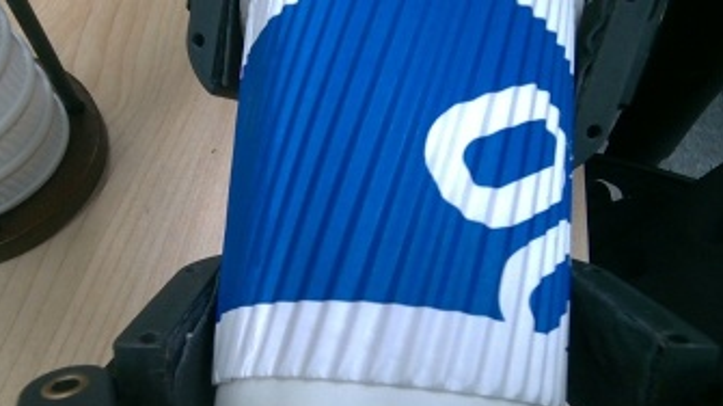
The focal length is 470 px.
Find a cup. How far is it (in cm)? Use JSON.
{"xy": [391, 327], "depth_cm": 5.8}
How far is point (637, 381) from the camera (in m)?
0.067
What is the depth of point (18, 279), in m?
0.180
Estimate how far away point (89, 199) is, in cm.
19.7
